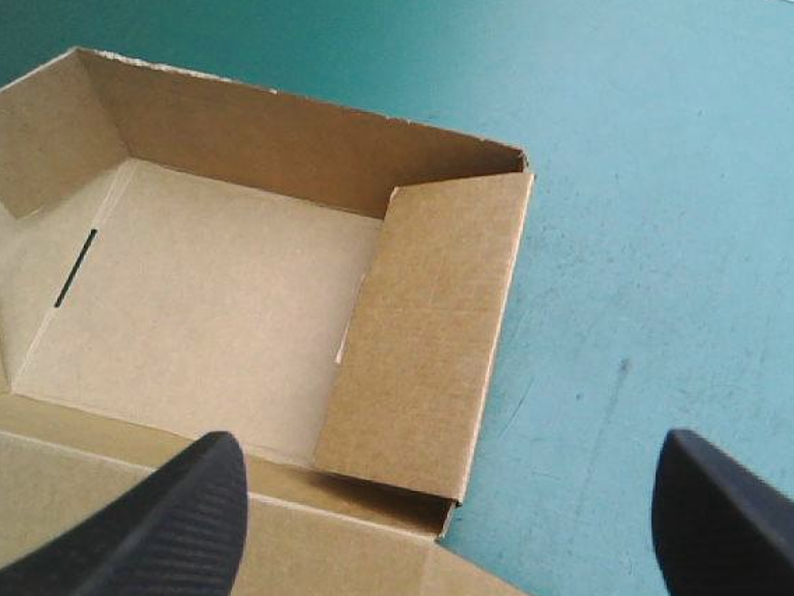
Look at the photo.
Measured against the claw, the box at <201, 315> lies left.
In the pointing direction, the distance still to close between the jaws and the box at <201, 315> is 12.2 in.
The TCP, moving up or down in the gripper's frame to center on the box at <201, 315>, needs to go 3.8 in down.
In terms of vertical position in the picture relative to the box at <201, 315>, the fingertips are further down.
